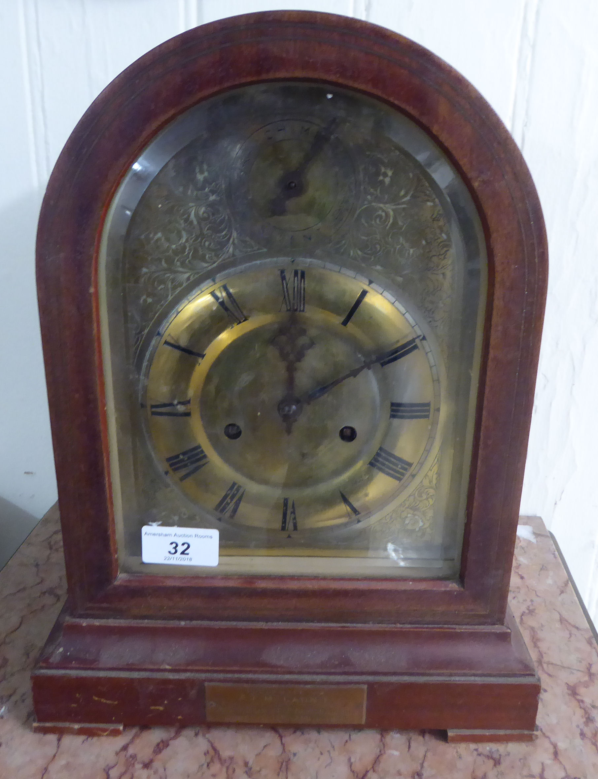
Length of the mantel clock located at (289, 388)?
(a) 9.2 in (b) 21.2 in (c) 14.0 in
c
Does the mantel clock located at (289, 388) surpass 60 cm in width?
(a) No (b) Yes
a
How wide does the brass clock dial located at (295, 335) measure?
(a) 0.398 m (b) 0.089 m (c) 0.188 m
c
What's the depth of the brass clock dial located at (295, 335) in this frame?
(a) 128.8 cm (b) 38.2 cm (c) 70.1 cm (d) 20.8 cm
b
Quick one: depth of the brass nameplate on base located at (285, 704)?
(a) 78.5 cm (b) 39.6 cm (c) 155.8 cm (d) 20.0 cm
b
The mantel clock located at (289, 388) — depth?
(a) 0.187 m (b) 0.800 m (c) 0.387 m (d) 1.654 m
c
